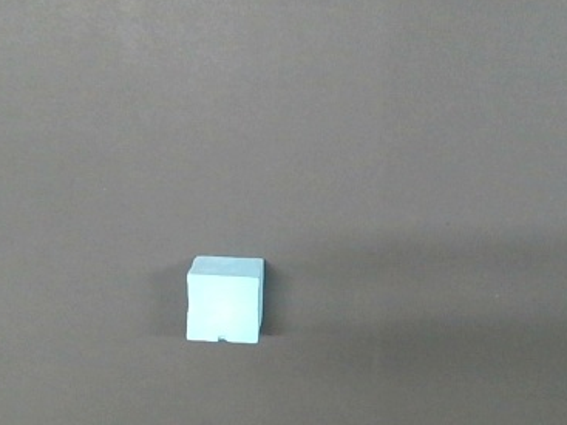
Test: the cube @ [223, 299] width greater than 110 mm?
No.

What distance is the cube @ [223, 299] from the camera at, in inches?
19.4 in, roughly.

